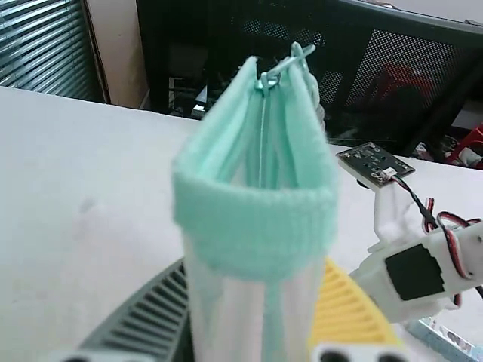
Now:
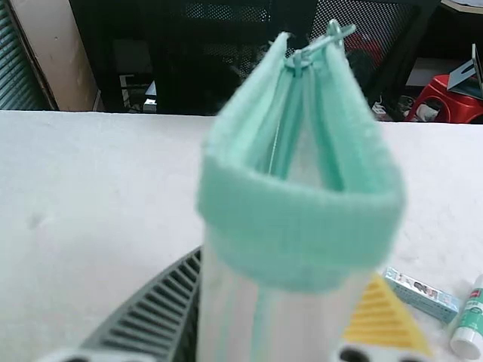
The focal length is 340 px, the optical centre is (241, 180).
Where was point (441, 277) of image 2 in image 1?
[475, 331]
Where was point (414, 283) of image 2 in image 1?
[448, 333]
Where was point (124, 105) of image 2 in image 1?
[169, 106]
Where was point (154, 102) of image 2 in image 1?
[202, 108]
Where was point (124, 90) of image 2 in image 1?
[170, 92]
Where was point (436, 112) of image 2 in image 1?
[480, 158]
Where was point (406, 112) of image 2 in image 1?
[447, 153]
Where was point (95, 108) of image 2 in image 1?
[142, 106]
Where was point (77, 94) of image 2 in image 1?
[128, 90]
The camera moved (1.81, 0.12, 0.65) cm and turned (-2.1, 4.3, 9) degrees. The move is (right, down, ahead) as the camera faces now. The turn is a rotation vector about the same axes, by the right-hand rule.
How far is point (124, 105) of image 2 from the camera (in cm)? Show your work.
Same point in image 1: (169, 106)
Lens distortion: small
Without the rotation = (169, 106) rotated by (2.1, -4.3, -9) degrees = (129, 106)
Disparity in x = 129 − 124 = 5 px, too small to triangulate
Depth ≈ 152.6 cm
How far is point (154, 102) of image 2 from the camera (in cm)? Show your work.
Same point in image 1: (202, 108)
Lens distortion: small
Without the rotation = (202, 108) rotated by (2.1, -4.3, -9) degrees = (163, 103)
Disparity in x = 163 − 154 = 9 px, too small to triangulate
Depth ≈ 69.9 cm
